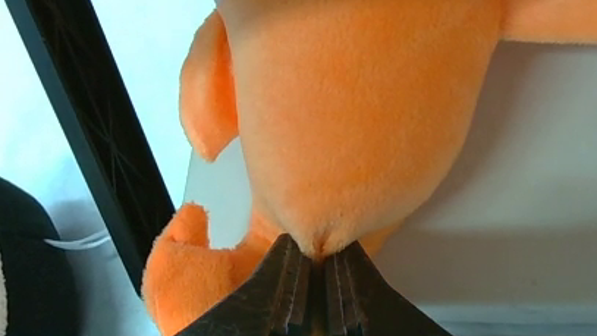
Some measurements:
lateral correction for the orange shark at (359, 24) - right
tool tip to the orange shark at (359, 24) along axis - 0.02 m
